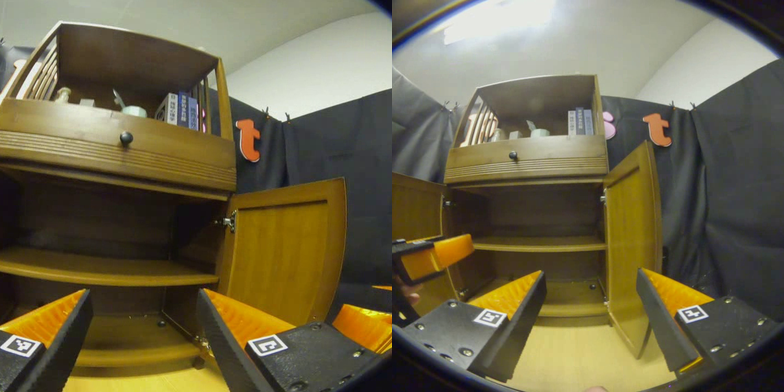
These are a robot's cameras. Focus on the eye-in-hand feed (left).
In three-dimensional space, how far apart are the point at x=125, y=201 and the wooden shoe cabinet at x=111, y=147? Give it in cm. ~34.2 cm
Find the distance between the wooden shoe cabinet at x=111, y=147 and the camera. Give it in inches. ~14.5 in
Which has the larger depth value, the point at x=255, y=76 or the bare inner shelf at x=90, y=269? the point at x=255, y=76
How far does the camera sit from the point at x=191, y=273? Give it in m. ~0.502 m
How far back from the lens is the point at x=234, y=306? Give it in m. ~0.121 m
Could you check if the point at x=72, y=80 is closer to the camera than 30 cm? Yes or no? no
